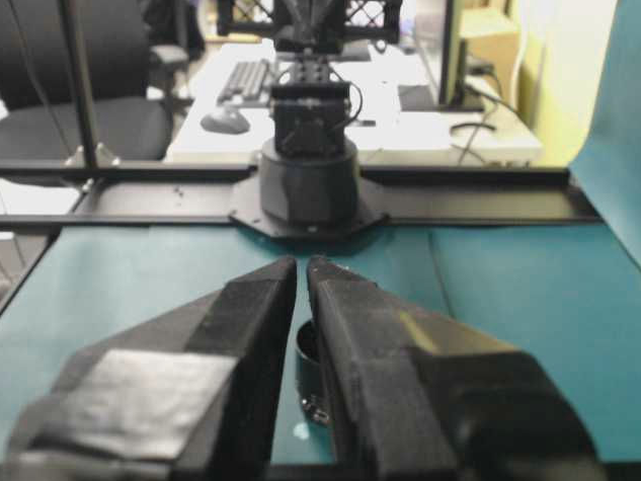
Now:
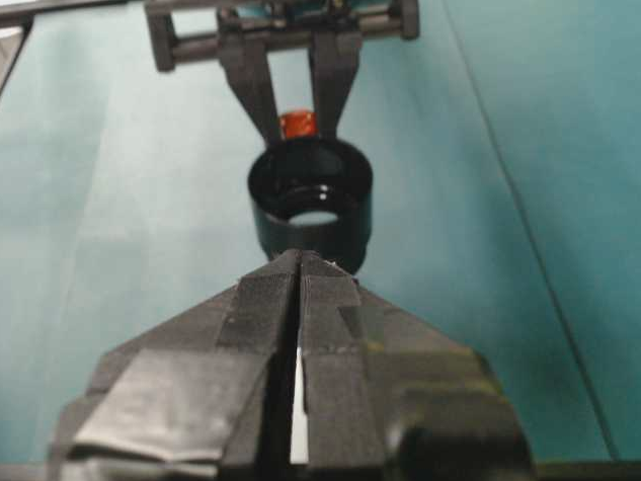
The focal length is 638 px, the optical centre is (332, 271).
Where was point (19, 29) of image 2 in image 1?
[44, 239]
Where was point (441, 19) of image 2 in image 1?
[432, 271]
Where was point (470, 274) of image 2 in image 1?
out of view
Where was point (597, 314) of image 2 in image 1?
out of view
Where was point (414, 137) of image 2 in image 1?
hidden
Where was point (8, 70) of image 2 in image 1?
[30, 272]
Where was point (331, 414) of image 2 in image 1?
on the gripper
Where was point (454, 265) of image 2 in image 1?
out of view
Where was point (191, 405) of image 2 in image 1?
on the gripper
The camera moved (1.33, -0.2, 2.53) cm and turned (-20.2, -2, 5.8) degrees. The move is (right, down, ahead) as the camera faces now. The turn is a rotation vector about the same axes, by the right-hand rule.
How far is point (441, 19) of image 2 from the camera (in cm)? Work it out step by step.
In image 1: (432, 271)
Lens distortion: small
With the camera's turn undone = (432, 271) rotated by (20.2, 2, -5.8) degrees = (450, 23)
Disparity in x = 450 - 441 = 9 px, too small to triangulate
Depth by eye ≈ 66.1 cm
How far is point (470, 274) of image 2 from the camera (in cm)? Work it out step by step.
In image 1: out of view, so can't triangulate
Depth by eye ≈ 43.9 cm
